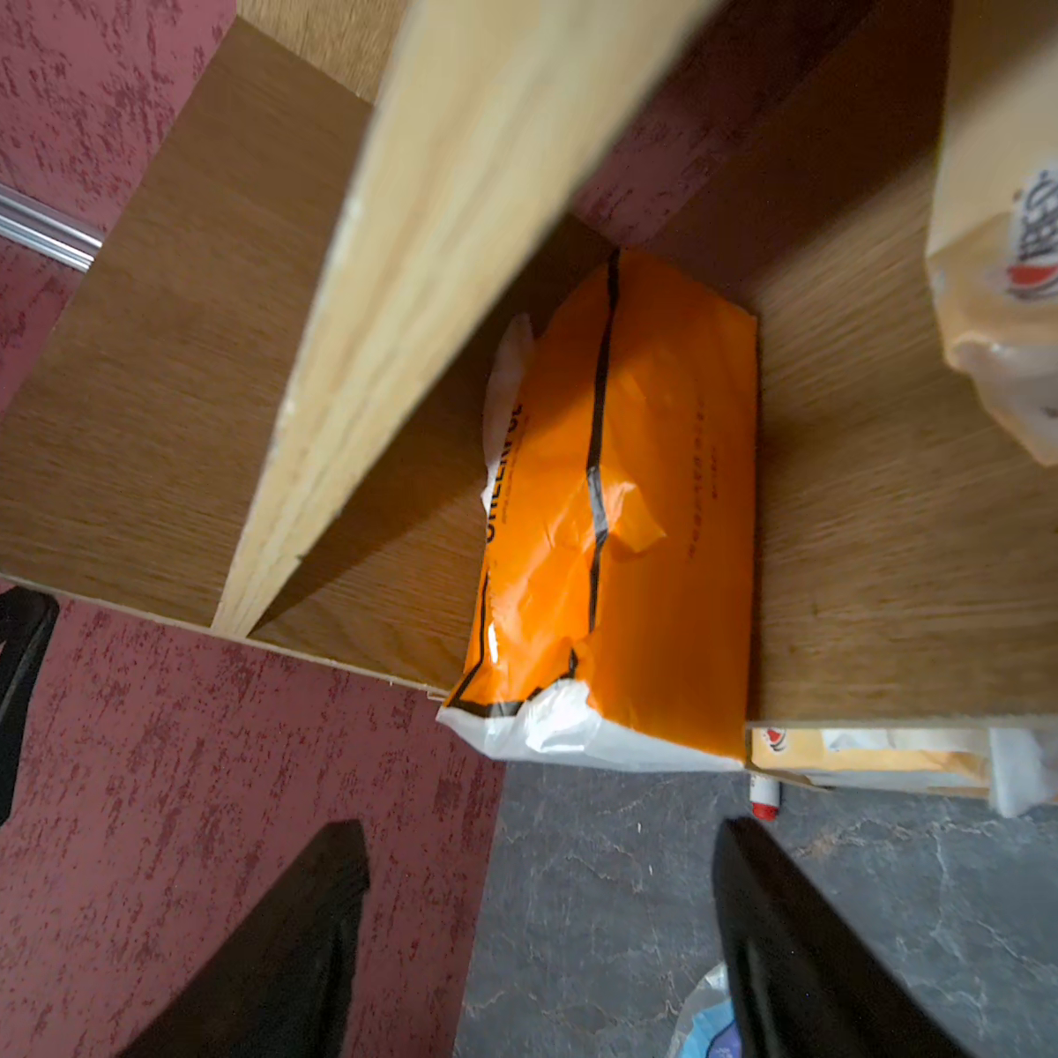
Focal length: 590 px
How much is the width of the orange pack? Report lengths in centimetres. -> 8.6
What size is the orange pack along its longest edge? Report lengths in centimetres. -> 15.2
